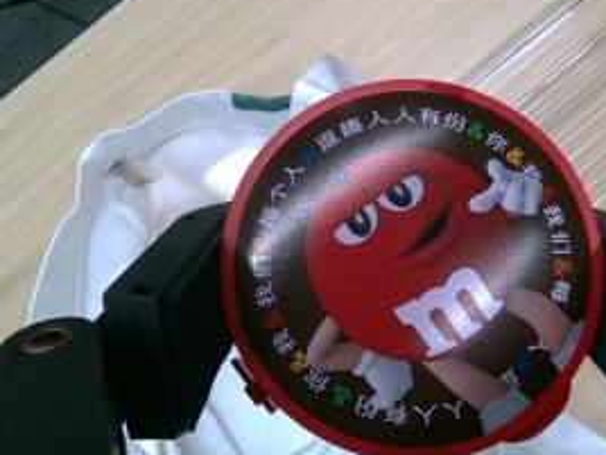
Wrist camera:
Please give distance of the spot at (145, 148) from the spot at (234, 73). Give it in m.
0.107
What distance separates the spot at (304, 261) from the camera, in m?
0.087
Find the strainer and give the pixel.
No strainer in view
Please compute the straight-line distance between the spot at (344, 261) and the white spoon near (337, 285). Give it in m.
Not visible
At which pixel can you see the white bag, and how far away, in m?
(163, 170), 0.326 m
